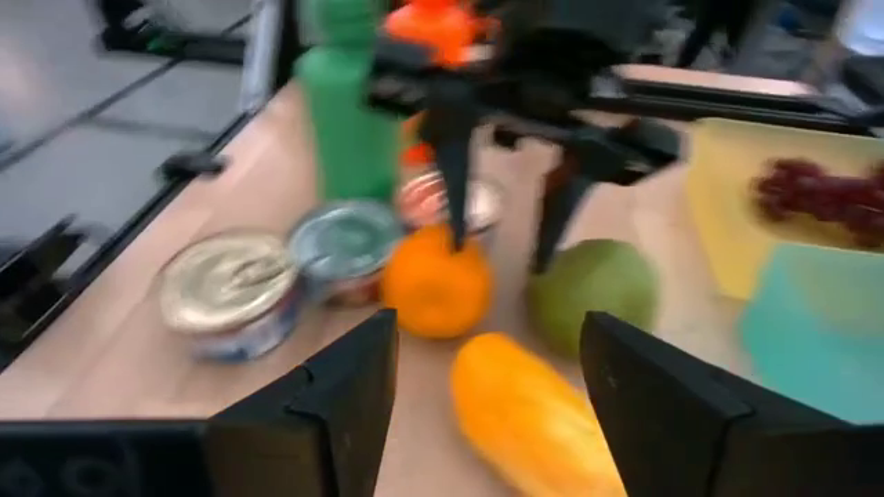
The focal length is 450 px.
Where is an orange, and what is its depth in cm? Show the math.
Pixel: (437, 283)
Opposite edges: (389, 259), (488, 309)
Span in the image = √((488 − 389)² + (309 − 259)²) = 111 px
Real span ≈ 7.0 cm
Depth = focal length × real span / span in the image = 450 × 7.0 / 111 = 28.4 cm
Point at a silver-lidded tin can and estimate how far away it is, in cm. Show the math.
Pixel: (235, 290)
Opposite edges: (179, 332), (288, 258)
Span in the image = √((288 − 179)² + (332 − 258)²) = 132 px
Real span ≈ 7.6 cm
Depth = focal length × real span / span in the image = 450 × 7.6 / 132 = 25.9 cm
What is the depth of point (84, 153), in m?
1.845
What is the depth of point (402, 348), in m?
0.303
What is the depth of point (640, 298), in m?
0.273
